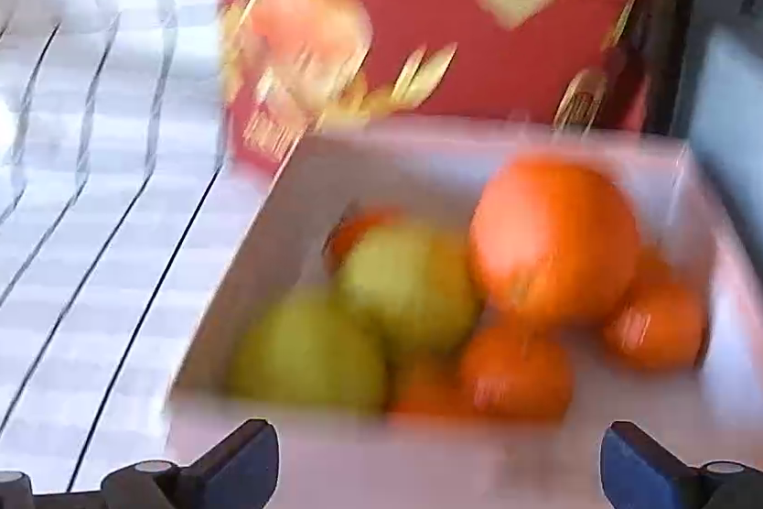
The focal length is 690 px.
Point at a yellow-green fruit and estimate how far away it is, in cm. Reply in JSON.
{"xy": [304, 354], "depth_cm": 22.4}
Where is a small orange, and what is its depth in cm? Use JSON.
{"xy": [512, 371], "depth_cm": 24.4}
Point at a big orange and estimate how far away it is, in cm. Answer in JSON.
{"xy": [553, 230], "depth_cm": 24.5}
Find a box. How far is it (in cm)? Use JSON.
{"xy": [381, 486], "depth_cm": 19.3}
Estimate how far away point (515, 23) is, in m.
0.312
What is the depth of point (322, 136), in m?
0.338
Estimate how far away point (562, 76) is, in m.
0.324
